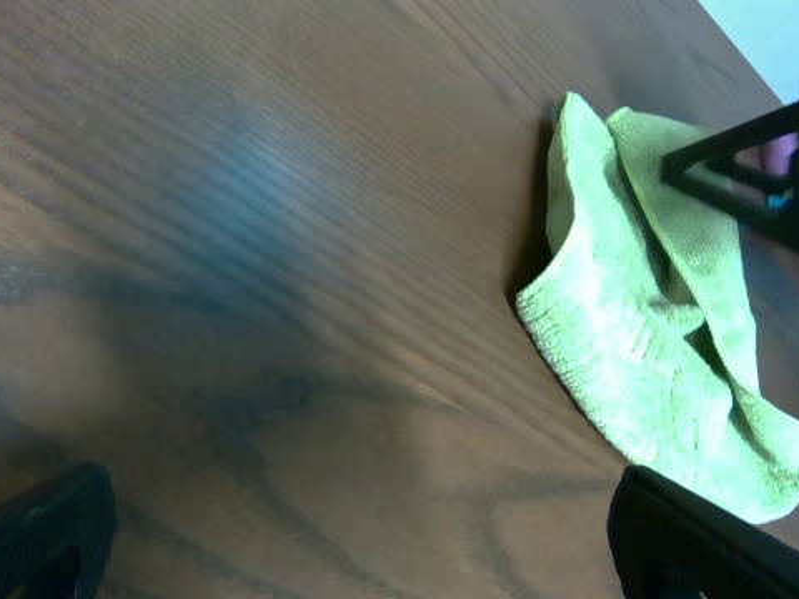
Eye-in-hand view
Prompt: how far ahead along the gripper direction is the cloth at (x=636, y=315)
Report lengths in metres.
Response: 0.18 m from the fingertips.

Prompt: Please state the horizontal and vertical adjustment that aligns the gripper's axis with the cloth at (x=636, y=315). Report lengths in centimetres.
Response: You'd move 15 cm right and 6 cm down.

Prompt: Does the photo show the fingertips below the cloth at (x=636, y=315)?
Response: Yes.

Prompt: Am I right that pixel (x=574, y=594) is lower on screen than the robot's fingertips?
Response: Yes.

